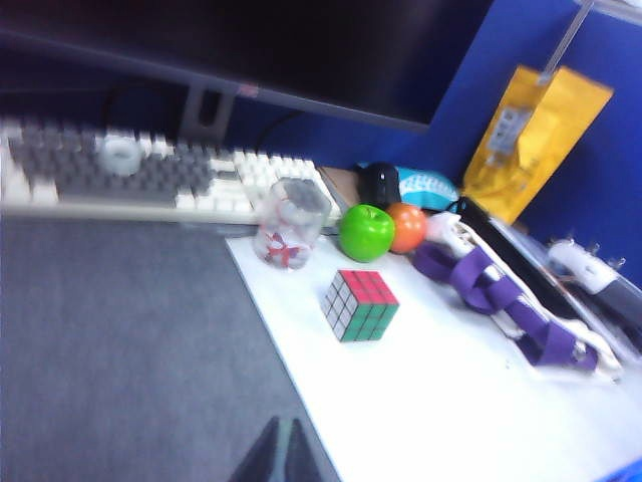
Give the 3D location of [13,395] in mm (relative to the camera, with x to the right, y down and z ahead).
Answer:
(-213, 103, 307)

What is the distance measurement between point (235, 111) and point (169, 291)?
0.34 meters

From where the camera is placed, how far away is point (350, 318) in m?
0.48

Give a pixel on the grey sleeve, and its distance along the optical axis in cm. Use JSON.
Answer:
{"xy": [111, 351], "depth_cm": 36.2}

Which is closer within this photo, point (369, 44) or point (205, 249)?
point (205, 249)

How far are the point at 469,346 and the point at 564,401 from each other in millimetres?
126

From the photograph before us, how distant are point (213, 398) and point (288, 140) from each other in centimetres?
48.5

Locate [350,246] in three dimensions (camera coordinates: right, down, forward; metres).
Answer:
(0.030, 0.006, 0.638)

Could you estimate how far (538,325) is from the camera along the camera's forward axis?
0.60 metres

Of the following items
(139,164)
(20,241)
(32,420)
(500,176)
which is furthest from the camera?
(500,176)

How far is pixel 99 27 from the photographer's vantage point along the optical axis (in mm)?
425

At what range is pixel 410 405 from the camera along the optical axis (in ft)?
1.52

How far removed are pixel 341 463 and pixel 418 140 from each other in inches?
25.77

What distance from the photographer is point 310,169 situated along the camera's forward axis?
2.375ft

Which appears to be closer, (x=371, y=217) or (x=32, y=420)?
(x=32, y=420)

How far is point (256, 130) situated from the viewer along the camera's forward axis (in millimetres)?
711

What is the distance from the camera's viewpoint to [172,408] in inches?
13.45

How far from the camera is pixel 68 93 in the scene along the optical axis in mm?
580
